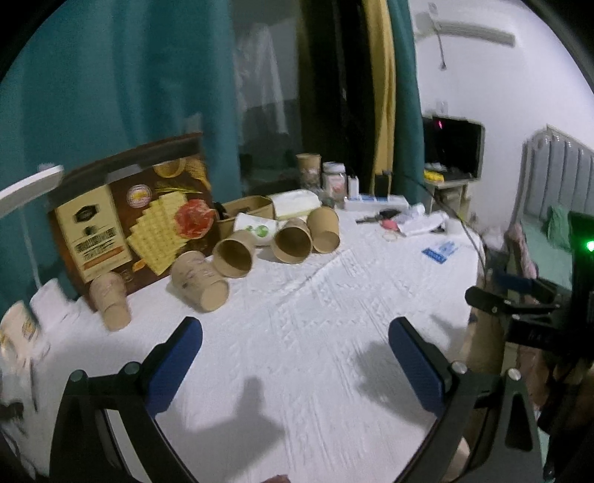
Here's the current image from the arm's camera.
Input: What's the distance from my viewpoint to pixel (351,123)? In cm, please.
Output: about 103.3 centimetres
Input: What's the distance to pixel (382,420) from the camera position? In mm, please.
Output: about 175 millimetres
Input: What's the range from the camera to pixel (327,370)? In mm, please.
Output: about 238 millimetres
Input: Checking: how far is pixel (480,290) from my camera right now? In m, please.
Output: about 0.156 metres
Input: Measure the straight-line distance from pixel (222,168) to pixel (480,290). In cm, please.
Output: about 57.2 centimetres
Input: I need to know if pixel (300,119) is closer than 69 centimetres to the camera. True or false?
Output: false
